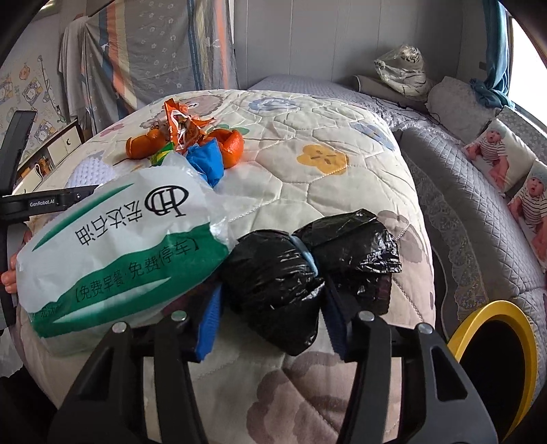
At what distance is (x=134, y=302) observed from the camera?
71 mm

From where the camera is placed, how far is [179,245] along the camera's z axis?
0.083m

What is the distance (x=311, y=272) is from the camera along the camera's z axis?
0.317ft

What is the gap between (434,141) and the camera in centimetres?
74.4

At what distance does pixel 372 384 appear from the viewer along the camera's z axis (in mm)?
41

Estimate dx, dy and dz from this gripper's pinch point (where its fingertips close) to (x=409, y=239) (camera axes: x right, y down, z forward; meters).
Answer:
(0.119, -0.021, 0.028)

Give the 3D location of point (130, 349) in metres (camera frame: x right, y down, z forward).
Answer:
(-0.051, 0.046, 0.052)

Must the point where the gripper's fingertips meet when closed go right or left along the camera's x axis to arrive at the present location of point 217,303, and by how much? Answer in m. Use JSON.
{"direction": "left", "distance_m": 0.028}

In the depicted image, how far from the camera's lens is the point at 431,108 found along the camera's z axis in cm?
124.7

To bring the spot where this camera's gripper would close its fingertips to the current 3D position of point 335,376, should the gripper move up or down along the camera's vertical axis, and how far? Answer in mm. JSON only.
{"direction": "down", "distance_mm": 45}

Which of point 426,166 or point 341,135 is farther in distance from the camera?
point 426,166

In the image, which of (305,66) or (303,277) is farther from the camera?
(305,66)

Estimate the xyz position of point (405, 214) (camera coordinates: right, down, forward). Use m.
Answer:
(0.132, -0.007, 0.180)

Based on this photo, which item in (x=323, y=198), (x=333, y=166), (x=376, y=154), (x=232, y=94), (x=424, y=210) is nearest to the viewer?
(x=323, y=198)

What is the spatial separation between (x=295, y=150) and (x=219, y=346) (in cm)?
22.5

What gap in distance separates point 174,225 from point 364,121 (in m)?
0.393

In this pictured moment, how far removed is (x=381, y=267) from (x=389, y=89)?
6.106 ft

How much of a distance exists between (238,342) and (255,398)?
0.111 feet

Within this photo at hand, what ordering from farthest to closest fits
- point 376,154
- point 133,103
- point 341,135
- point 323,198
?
point 133,103, point 341,135, point 376,154, point 323,198

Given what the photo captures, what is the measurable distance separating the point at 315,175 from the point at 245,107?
0.299m

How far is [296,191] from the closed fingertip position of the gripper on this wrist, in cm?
9.2

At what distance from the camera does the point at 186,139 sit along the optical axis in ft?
0.881

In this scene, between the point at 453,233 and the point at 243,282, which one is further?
the point at 453,233

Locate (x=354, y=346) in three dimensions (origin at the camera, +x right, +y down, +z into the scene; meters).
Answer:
(0.028, 0.044, 0.061)

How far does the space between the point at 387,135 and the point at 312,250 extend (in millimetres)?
352

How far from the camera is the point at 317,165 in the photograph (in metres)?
0.222

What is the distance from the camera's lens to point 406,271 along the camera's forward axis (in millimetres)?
134
